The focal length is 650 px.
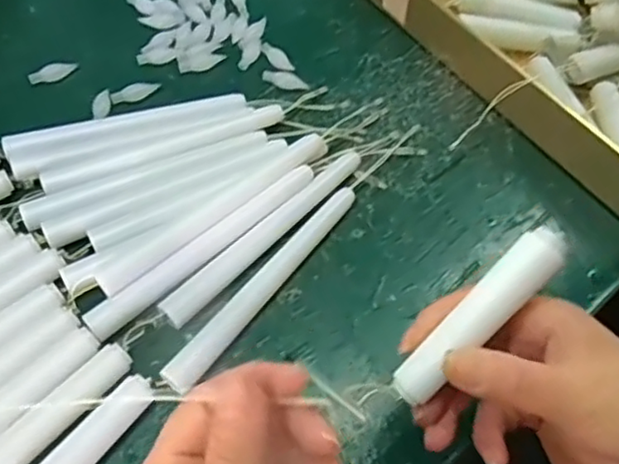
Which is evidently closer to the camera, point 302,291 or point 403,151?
point 302,291

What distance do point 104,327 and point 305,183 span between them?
0.137 meters

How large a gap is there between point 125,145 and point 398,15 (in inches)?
8.41

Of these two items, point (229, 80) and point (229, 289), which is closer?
point (229, 289)

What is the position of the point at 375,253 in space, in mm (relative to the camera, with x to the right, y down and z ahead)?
(38, 12, 377)

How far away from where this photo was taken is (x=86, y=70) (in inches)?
17.17

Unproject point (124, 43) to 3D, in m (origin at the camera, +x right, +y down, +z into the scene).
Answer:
(-0.128, -0.130, 0.449)

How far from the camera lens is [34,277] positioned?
13.85 inches

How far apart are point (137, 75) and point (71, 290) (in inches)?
6.43

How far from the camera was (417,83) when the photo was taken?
44.3 centimetres

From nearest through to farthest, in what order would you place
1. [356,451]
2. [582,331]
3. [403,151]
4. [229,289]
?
[582,331]
[356,451]
[229,289]
[403,151]

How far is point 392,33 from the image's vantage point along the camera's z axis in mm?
466

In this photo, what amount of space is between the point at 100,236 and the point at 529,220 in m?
0.250

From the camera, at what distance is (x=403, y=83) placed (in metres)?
0.443

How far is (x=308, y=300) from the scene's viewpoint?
359 mm

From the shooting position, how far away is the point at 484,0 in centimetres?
45.1

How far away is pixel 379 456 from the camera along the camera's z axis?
31.9 centimetres

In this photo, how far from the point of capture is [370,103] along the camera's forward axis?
0.429 meters

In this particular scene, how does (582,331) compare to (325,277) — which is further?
(325,277)

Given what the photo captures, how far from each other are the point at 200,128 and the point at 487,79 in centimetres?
18.8

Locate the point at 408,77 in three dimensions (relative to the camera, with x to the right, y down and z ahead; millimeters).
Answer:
(68, -106, 447)

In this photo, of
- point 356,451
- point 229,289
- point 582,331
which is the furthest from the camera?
point 229,289

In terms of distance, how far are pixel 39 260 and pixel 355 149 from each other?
19.5 cm
